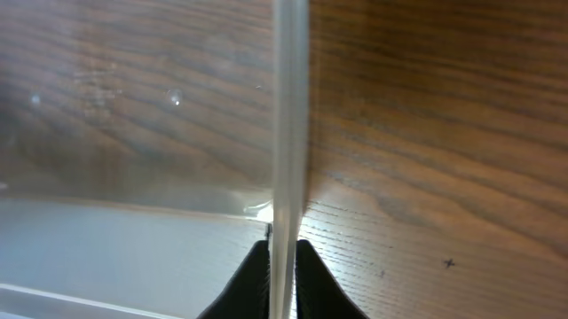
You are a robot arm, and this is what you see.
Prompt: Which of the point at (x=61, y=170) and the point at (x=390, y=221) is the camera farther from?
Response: The point at (x=61, y=170)

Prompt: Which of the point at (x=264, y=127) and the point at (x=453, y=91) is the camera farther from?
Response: The point at (x=264, y=127)

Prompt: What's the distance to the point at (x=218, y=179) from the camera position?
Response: Approximately 19.4cm

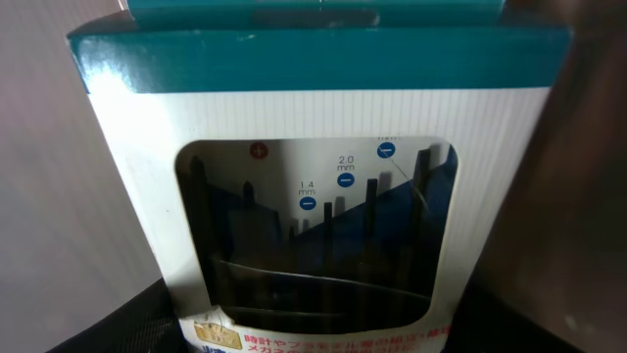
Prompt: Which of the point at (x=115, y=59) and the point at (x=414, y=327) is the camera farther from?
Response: The point at (x=414, y=327)

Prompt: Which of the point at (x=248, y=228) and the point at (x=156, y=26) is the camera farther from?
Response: The point at (x=248, y=228)

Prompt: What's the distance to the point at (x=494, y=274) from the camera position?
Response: Approximately 11.9cm

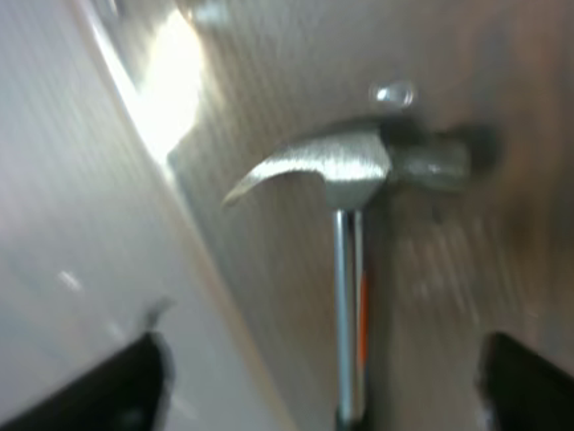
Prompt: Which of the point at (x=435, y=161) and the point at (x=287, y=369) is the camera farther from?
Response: The point at (x=287, y=369)

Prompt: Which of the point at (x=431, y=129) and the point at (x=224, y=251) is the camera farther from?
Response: The point at (x=224, y=251)

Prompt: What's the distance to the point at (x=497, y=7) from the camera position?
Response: Approximately 10.5cm

